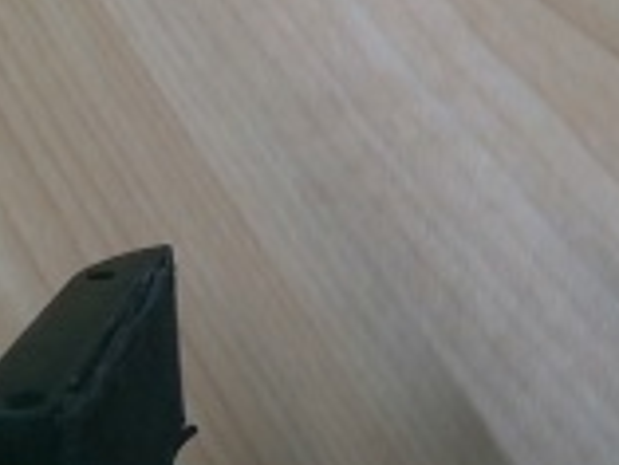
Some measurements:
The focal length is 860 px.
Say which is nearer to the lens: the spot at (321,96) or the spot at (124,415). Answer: the spot at (124,415)
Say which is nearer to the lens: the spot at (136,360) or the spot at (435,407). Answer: the spot at (136,360)
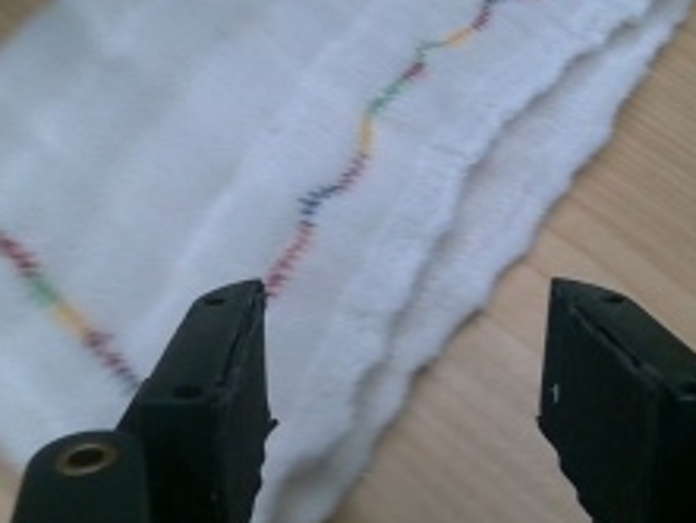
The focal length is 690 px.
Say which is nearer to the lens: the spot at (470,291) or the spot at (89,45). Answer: the spot at (470,291)
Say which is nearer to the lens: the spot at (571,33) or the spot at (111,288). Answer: the spot at (111,288)
